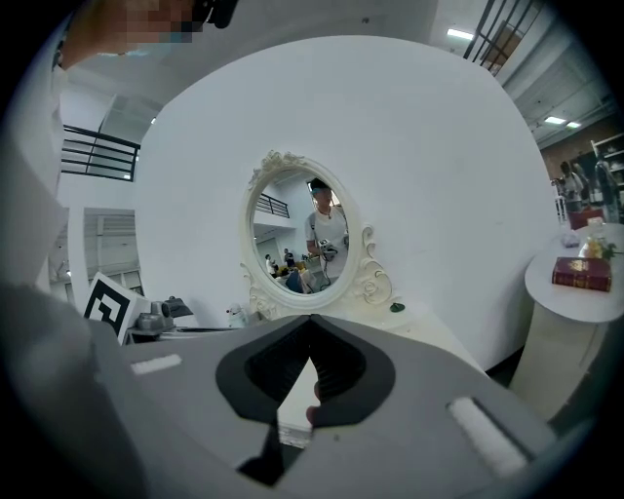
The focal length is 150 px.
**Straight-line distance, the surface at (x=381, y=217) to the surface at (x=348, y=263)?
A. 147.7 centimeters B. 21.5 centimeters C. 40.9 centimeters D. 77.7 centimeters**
B

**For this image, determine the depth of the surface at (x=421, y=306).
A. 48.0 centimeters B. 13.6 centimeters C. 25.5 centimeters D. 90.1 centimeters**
A

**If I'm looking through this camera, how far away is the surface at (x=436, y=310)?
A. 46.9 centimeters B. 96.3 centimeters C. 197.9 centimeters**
A

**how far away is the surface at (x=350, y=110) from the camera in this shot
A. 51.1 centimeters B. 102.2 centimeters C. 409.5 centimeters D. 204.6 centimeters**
A

